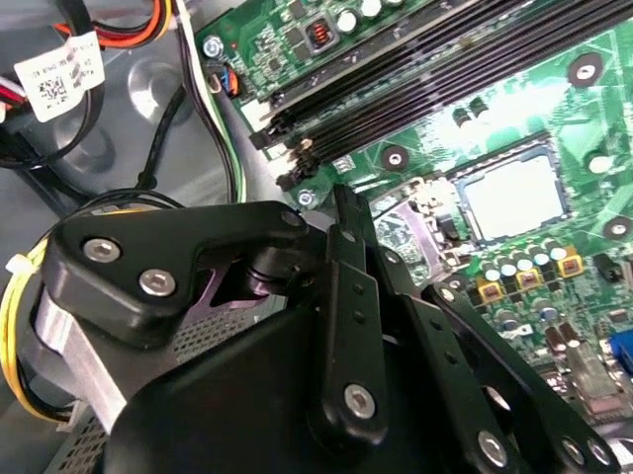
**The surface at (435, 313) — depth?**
102 mm

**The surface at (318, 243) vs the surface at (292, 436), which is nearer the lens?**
the surface at (292, 436)

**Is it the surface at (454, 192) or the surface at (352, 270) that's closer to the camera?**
the surface at (352, 270)

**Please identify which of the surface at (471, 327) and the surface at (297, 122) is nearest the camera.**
the surface at (471, 327)

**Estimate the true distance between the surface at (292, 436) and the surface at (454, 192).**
135 mm

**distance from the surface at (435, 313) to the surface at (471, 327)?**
17 mm

